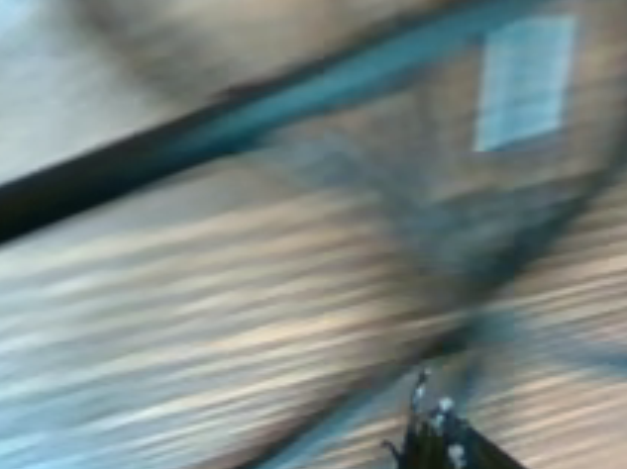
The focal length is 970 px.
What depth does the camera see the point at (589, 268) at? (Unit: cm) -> 21.0 cm
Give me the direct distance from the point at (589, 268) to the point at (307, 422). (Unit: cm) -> 6.8 cm
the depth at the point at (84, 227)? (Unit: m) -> 0.154 m
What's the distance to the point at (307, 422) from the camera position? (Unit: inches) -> 7.2 in
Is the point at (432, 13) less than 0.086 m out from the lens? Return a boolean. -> false
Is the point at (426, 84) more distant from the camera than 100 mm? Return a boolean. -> true
